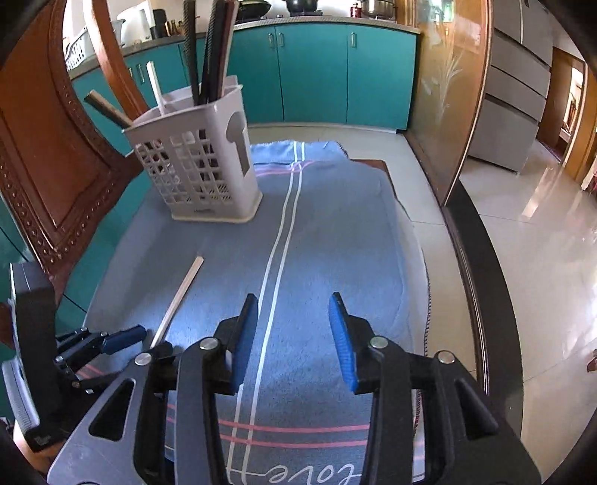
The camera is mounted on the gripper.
- the white slotted utensil basket seen at (198, 164) → the point at (117, 142) length: 71.6 cm
- the point at (284, 80) range from camera: 120.0 cm
- the point at (186, 300) distance from the point at (269, 376): 11.7 cm
- distance the point at (281, 347) to the point at (487, 176): 165.2 cm
